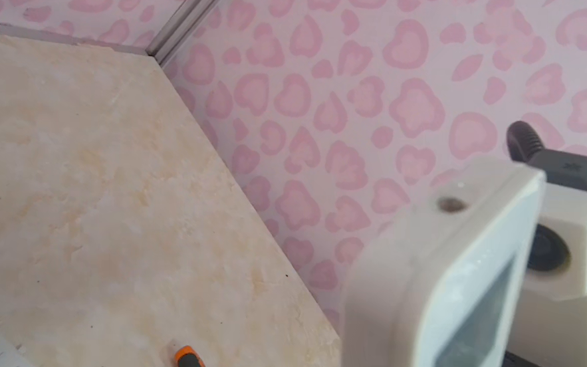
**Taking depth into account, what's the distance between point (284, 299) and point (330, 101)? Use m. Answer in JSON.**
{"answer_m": 0.327}

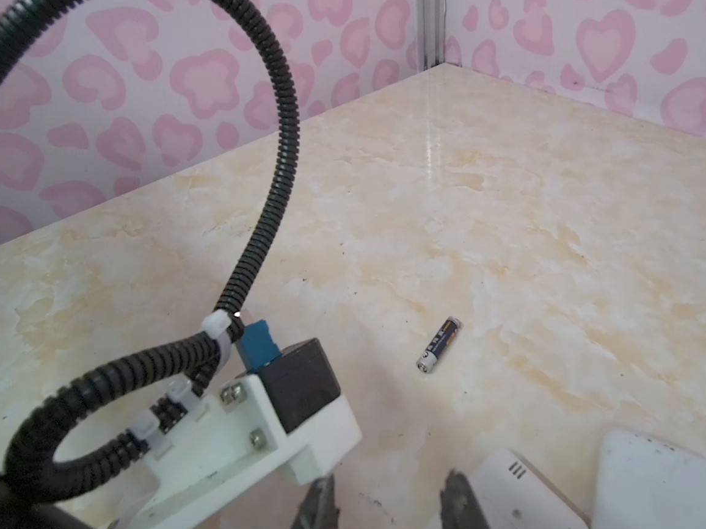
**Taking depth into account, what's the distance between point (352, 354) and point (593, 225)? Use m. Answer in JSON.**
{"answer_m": 0.230}

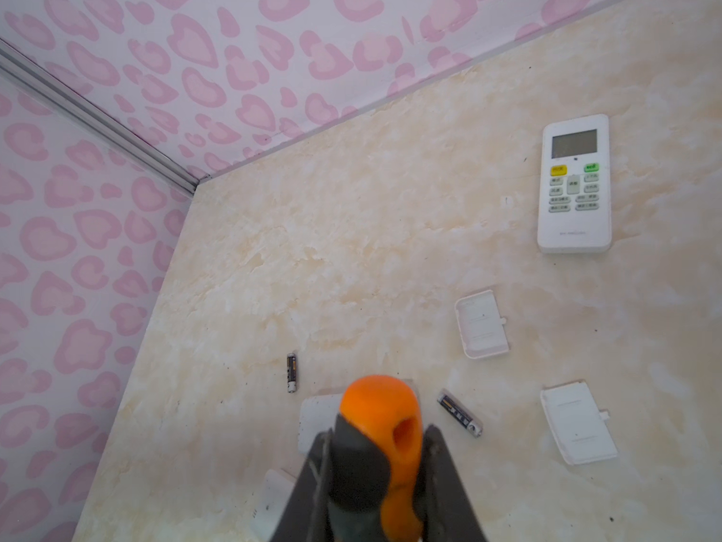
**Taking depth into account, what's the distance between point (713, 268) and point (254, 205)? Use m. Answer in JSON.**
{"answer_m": 0.585}

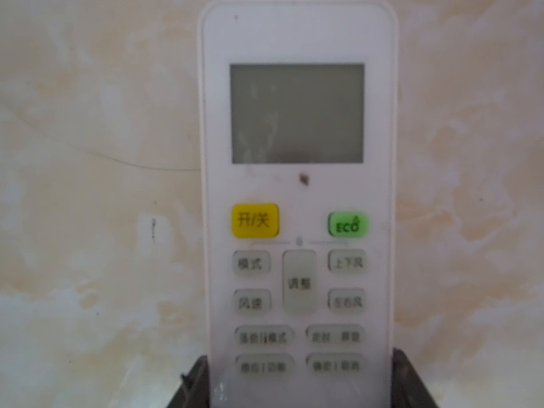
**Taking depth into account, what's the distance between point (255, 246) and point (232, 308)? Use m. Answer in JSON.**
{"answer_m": 0.018}

